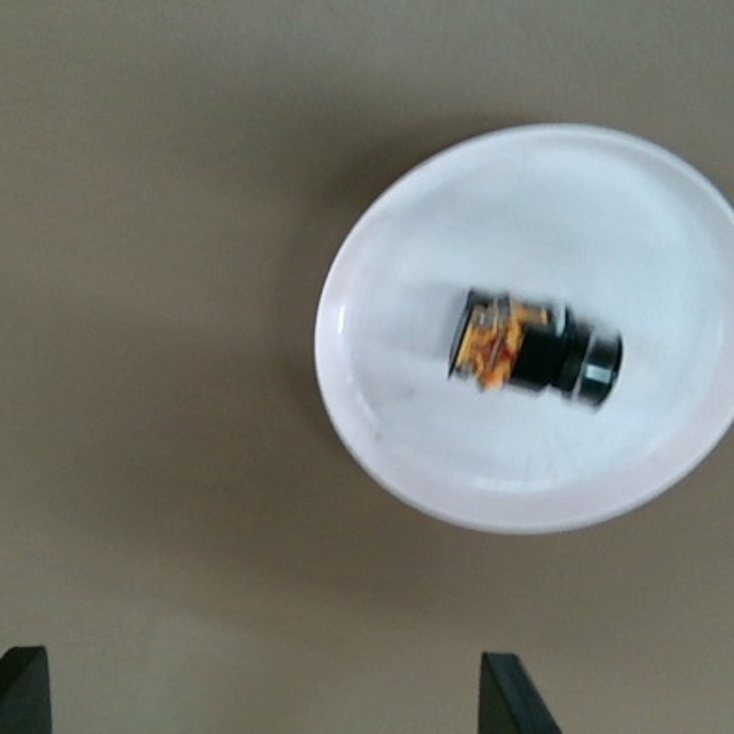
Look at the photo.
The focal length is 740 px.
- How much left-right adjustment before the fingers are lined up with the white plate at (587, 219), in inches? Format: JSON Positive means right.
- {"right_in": 4.8}
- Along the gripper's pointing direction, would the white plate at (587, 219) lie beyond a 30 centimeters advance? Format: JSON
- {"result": false}
